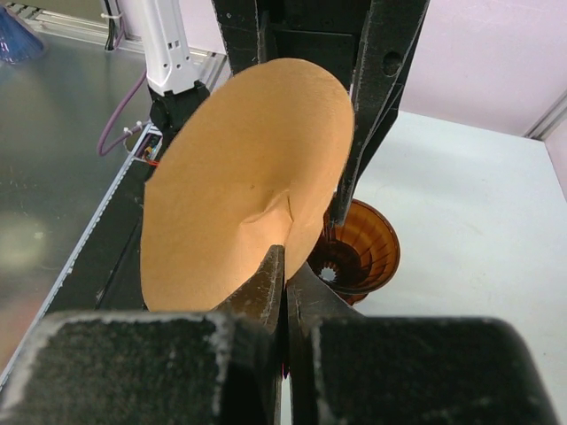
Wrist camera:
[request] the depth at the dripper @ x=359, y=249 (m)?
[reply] 0.379 m.
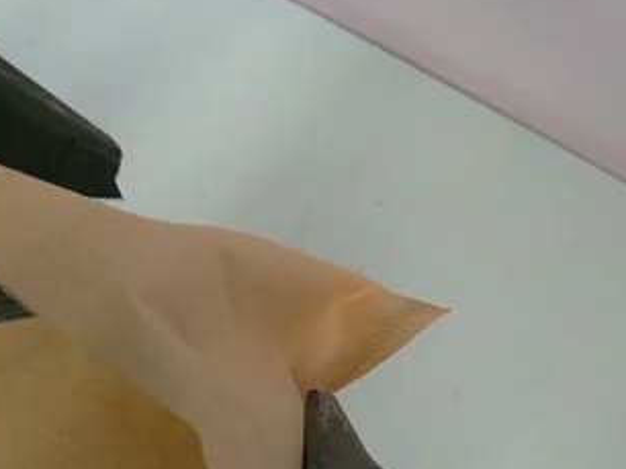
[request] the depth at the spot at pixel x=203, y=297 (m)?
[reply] 0.139 m.
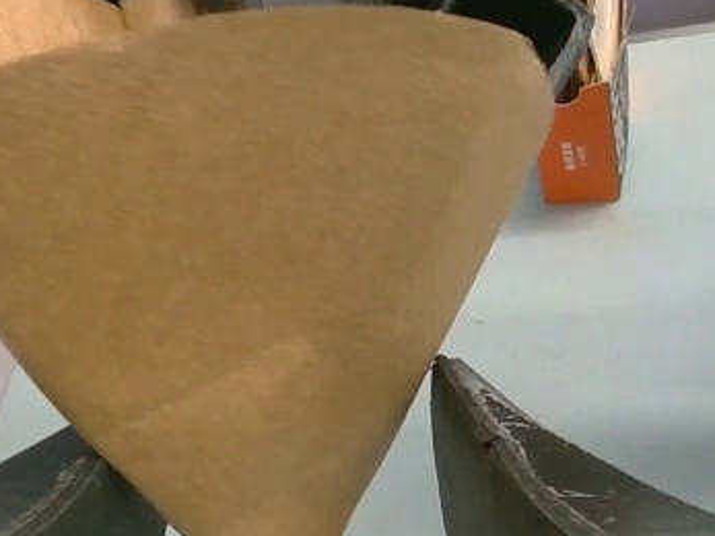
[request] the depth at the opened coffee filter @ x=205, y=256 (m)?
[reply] 0.100 m.
